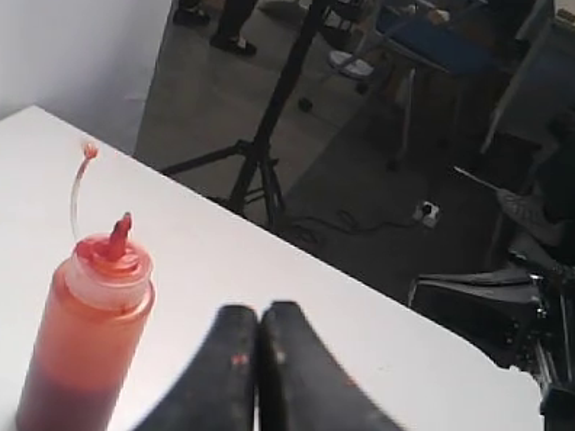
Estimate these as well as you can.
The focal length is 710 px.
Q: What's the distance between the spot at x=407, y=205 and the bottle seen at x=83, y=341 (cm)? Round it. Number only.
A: 242
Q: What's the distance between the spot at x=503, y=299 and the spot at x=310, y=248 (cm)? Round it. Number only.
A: 187
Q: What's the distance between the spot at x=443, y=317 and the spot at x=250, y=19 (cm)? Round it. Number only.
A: 352
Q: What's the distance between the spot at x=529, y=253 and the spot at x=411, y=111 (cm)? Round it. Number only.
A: 75
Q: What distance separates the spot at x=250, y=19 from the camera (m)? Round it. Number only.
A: 3.81
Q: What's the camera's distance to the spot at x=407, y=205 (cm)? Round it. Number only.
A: 281
